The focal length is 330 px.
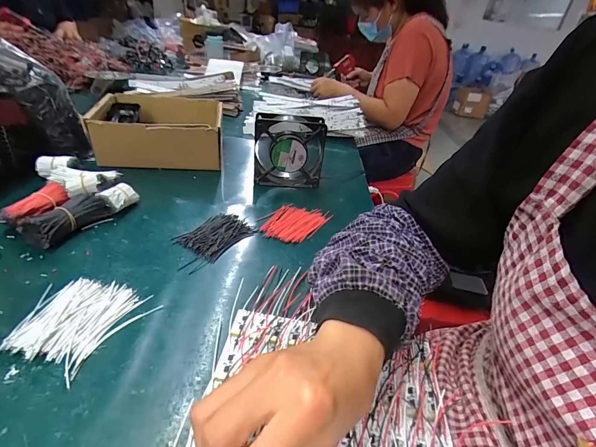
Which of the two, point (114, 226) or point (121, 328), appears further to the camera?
point (114, 226)

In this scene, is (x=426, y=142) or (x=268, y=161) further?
(x=426, y=142)

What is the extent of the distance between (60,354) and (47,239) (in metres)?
0.17

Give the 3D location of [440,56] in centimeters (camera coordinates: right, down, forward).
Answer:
(44.1, -51.7, 102.7)

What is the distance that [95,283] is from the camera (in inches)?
13.86

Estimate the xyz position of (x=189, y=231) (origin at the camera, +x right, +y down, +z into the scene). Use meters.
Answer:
(-0.149, 0.011, 0.456)

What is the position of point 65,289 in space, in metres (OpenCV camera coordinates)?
(-0.244, 0.070, 0.348)

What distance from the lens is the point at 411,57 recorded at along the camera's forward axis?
98.3 cm

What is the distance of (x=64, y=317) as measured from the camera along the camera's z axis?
314 mm

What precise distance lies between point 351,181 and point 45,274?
501mm

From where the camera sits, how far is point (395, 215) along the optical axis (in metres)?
0.37

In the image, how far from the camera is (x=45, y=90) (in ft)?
1.75

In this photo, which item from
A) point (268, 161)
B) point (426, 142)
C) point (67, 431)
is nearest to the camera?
point (67, 431)

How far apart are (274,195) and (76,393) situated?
1.307 ft

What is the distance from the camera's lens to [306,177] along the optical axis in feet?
1.94

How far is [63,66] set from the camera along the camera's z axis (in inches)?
41.05

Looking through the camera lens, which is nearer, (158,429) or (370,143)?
(158,429)

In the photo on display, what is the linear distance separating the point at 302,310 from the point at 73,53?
1.57 metres

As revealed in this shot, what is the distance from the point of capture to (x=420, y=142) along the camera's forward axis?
4.115 feet

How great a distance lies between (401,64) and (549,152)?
2.938 ft

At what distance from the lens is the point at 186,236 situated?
445mm

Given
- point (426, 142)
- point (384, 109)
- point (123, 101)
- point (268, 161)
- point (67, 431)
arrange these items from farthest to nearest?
1. point (426, 142)
2. point (384, 109)
3. point (123, 101)
4. point (268, 161)
5. point (67, 431)

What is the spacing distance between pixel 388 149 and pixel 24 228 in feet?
3.53
